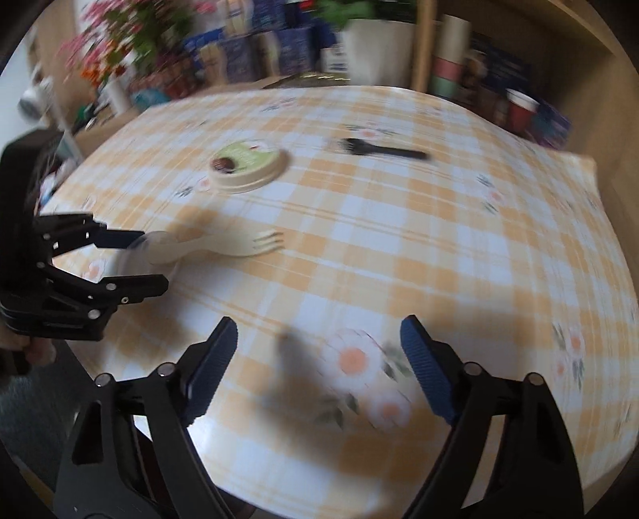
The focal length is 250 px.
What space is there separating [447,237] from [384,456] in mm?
170

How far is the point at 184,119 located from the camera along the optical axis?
0.382m

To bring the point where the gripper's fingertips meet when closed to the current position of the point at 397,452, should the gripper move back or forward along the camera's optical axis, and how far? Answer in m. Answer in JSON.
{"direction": "back", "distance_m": 0.028}

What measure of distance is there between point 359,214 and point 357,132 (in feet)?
0.513

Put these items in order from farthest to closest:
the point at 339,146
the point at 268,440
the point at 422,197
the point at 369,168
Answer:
the point at 339,146, the point at 369,168, the point at 422,197, the point at 268,440

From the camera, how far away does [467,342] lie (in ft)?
0.445

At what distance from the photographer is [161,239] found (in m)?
0.183

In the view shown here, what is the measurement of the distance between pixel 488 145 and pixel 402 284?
11.94 inches

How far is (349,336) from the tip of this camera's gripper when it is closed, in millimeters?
27

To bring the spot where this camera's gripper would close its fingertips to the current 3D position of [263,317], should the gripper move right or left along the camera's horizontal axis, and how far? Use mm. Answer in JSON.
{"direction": "left", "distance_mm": 38}

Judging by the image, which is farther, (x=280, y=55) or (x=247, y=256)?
(x=280, y=55)

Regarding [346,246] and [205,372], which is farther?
[346,246]

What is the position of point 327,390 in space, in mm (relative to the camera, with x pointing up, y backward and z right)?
(-77, -126, 4)

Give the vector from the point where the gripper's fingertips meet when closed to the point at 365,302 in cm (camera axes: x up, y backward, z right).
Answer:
(0.6, -2.9, 2.9)

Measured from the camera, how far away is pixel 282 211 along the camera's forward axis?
20.9 centimetres

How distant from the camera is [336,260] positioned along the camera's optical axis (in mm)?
178

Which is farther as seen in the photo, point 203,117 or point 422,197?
point 203,117

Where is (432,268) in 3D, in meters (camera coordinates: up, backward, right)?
(-0.009, -0.171, 0.084)

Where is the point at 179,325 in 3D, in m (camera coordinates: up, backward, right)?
(-0.049, -0.150, -0.101)

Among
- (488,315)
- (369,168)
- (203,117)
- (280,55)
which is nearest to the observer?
(488,315)

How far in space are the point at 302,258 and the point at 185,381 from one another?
0.125 m

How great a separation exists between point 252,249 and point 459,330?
0.162 meters

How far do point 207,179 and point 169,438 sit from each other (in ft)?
0.847

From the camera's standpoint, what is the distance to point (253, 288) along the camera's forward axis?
0.546ft

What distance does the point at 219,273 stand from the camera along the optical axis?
17.4cm

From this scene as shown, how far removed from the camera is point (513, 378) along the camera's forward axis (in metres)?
0.115

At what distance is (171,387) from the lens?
0.202 feet
